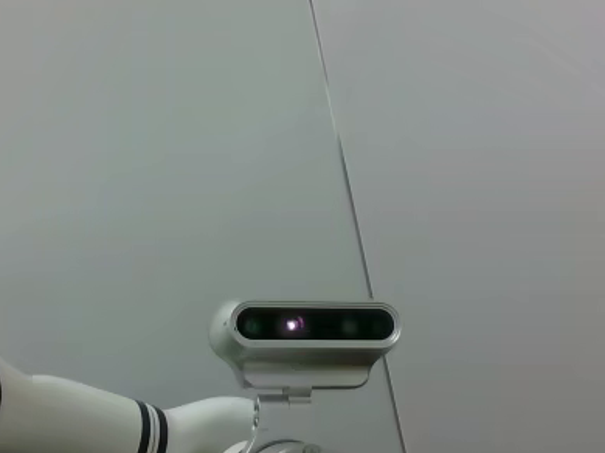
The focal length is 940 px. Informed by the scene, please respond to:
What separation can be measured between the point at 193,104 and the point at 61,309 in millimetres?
197

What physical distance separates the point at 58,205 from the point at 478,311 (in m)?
0.349

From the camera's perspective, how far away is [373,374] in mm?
762

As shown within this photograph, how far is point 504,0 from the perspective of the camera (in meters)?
0.784

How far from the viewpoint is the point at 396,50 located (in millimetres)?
775

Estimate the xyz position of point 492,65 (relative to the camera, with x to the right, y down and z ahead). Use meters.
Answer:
(0.152, -0.128, 0.780)

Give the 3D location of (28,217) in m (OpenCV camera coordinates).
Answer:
(-0.221, -0.007, 0.749)

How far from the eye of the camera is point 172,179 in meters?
0.757

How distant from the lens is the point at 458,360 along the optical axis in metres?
0.759

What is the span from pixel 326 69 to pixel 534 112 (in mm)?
170

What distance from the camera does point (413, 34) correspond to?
2.548 feet

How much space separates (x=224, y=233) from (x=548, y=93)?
0.283 meters

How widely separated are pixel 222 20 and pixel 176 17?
37 mm

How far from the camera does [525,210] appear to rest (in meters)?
0.771

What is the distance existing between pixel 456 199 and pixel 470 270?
5.9 cm

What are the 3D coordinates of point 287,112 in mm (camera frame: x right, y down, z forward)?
(-12, -92, 765)

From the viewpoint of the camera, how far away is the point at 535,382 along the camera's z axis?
75.6 centimetres

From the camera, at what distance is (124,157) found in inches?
29.69
